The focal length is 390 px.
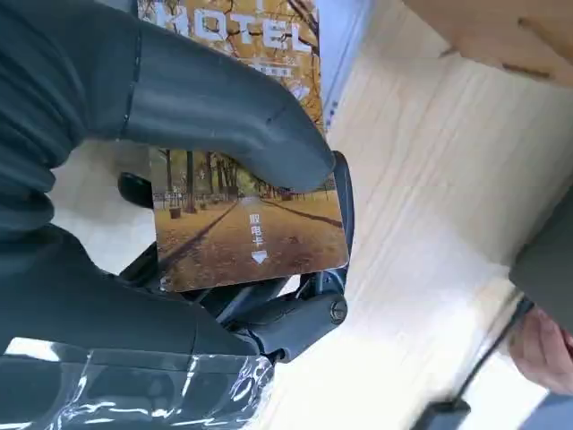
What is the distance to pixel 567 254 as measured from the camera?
0.795 feet

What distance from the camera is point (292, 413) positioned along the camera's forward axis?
0.835ft

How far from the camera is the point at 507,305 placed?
0.302m

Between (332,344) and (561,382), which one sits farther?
(561,382)

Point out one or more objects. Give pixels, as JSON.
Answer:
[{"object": "card", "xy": [249, 227]}]

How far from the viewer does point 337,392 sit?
26.4 centimetres

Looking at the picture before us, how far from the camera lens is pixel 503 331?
321 millimetres

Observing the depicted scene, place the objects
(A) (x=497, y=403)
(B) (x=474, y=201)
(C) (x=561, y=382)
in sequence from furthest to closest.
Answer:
(A) (x=497, y=403)
(C) (x=561, y=382)
(B) (x=474, y=201)

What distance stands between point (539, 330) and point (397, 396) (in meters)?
0.127

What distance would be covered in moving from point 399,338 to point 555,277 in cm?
11.3

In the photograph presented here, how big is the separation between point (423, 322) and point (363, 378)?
0.058 m

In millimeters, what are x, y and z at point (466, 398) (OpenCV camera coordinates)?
(170, 173, 349)

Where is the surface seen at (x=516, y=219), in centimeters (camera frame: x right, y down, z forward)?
(15.9, 0.3, 25.6)

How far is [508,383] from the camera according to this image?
0.373 metres

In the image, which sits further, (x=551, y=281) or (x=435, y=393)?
(x=435, y=393)

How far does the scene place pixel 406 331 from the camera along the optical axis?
262 mm

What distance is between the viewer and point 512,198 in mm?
244

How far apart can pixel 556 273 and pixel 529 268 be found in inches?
0.87
